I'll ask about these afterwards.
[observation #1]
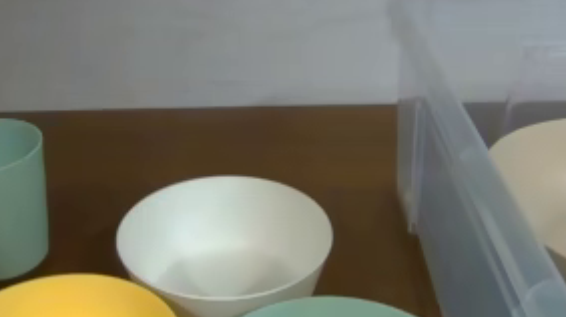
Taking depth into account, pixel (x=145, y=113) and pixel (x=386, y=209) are 11 inches apart.
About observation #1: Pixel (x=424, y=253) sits 17 inches from the camera.
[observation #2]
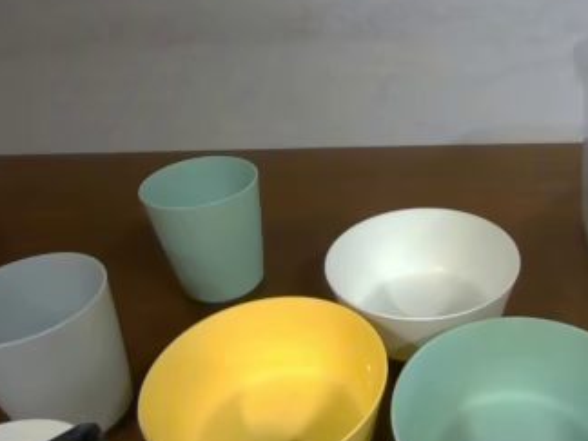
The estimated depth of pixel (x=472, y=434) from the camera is 11 inches.
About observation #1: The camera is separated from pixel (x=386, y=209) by 19 inches.
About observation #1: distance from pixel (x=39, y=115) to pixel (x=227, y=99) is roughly 7 inches
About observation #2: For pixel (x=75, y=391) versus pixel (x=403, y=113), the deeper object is pixel (x=403, y=113).
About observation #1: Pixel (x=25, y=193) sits 14 inches from the camera.
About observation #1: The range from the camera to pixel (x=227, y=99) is 25 inches.
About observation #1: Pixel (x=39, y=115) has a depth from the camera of 24 inches.
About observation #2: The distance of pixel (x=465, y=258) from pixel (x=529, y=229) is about 4 inches.
